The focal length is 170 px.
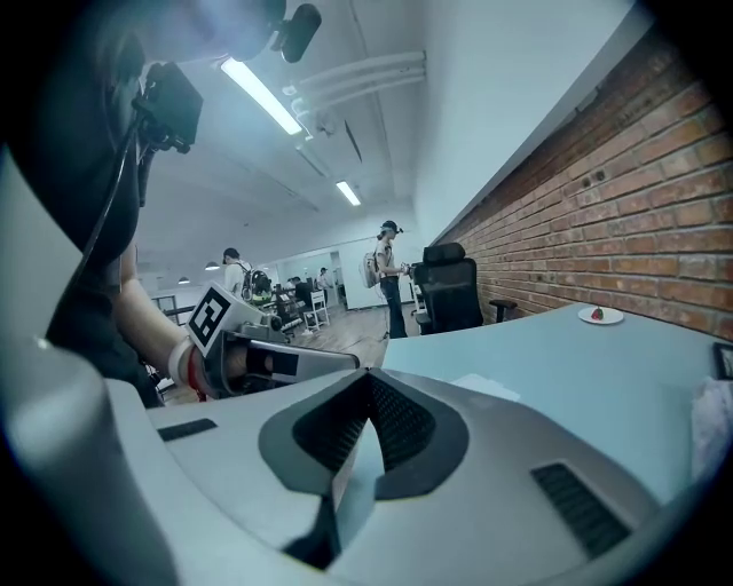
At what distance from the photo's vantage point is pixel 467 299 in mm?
1278

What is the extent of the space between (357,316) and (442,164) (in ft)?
12.18

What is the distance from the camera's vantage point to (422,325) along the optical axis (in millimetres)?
1025

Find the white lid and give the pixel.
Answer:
(487, 386)

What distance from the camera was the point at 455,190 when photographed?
1.36m

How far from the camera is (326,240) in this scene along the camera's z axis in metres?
5.05

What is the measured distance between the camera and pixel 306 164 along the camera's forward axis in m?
2.81

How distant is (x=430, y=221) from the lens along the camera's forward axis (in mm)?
2811

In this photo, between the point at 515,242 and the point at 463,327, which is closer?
the point at 515,242

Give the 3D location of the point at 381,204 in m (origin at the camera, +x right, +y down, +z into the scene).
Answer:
(0.342, -2.458, 4.758)

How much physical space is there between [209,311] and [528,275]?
49.61 inches

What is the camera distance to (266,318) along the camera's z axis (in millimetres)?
191

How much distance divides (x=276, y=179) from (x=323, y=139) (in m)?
1.80

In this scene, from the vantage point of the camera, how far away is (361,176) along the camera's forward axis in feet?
11.29

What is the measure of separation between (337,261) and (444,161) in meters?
4.14

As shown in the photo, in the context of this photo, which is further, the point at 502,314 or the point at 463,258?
the point at 463,258

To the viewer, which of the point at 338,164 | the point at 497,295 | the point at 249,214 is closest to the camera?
the point at 497,295

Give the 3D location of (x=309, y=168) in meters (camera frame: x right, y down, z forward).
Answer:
(-1.211, -2.400, 2.967)
